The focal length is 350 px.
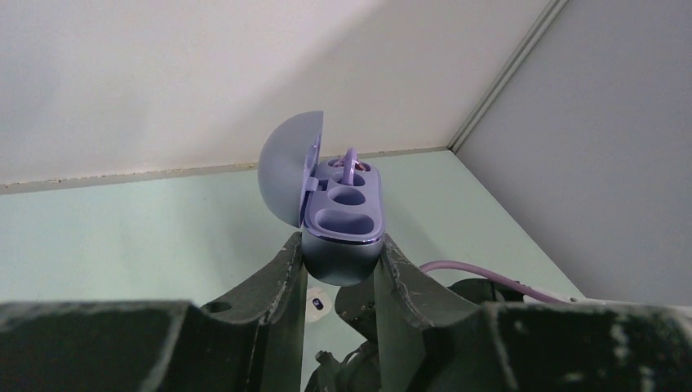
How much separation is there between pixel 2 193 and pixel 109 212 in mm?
132

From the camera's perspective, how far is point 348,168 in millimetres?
139

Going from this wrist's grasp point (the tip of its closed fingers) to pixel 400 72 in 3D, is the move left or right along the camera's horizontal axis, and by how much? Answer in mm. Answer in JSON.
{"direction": "right", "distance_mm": 109}

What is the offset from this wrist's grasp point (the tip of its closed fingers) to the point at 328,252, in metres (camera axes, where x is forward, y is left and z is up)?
(-0.035, 0.005, 0.001)

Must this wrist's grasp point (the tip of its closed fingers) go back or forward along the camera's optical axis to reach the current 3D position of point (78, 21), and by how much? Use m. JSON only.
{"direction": "forward", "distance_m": 0.251}

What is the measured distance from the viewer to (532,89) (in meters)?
0.88

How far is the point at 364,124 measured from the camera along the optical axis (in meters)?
0.79

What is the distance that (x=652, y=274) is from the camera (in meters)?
0.74

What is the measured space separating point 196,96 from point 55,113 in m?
0.18

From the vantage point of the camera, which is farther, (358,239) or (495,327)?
(358,239)

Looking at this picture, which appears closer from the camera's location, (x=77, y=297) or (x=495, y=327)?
(x=495, y=327)

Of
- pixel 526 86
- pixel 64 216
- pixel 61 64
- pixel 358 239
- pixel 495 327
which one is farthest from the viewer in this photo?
pixel 526 86

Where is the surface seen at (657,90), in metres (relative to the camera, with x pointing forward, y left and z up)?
(0.694, -0.616, 0.211)

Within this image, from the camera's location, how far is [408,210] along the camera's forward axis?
774 millimetres

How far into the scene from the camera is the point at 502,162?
972mm

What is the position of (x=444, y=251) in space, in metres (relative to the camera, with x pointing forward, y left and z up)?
(0.726, -0.198, -0.113)

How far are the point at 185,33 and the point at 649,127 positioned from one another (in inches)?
34.33

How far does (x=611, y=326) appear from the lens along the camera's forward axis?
0.03 meters

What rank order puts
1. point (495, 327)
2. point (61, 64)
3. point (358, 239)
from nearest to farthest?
1. point (495, 327)
2. point (358, 239)
3. point (61, 64)

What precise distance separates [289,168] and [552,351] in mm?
100

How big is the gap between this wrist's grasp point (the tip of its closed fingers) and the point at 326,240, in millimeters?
35

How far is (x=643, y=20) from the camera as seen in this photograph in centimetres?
69.5

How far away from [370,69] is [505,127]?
1.553 feet

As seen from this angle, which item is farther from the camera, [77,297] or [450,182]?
[450,182]

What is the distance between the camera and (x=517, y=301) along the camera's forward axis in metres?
0.32

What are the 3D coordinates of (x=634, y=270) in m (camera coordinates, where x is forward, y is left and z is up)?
(0.765, -0.630, -0.164)

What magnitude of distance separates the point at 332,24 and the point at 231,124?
0.790 ft
